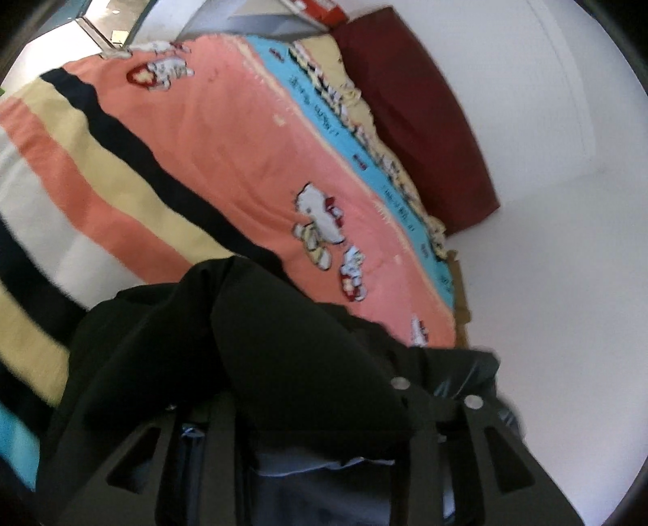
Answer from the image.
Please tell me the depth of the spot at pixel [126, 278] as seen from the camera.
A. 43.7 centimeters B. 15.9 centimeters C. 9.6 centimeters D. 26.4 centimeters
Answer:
B. 15.9 centimeters
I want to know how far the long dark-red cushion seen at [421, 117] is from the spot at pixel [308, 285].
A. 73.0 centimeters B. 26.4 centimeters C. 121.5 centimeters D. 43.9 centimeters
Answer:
C. 121.5 centimeters
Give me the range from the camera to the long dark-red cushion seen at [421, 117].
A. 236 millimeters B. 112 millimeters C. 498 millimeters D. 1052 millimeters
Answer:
D. 1052 millimeters
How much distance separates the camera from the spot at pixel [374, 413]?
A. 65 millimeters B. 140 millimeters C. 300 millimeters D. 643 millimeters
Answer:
A. 65 millimeters
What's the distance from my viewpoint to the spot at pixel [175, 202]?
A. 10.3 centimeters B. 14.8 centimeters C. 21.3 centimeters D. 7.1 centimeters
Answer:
C. 21.3 centimeters
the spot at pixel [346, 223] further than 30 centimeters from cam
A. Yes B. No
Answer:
A. Yes
